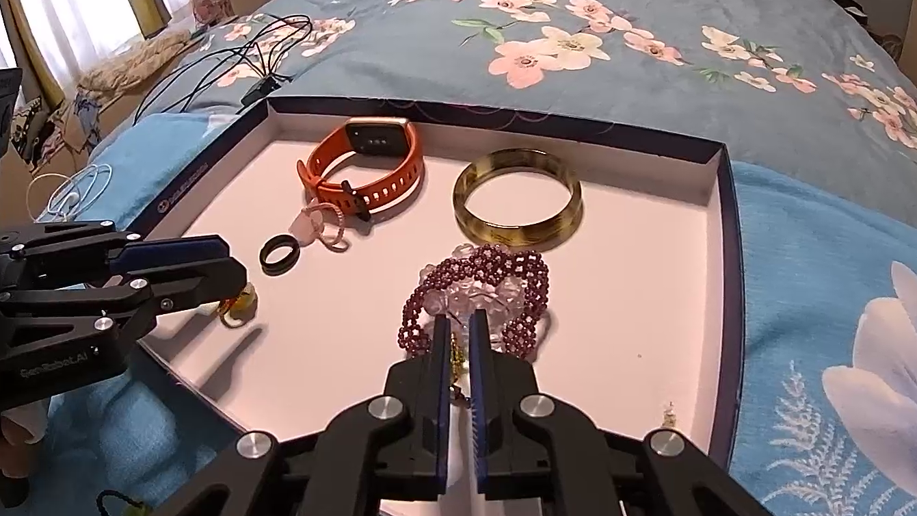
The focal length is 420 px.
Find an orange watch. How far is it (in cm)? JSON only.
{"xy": [372, 137], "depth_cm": 23.9}
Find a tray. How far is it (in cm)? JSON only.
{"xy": [642, 325], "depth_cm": 14.9}
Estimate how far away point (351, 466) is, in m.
0.060
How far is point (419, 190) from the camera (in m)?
0.223
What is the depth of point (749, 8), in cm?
65.1
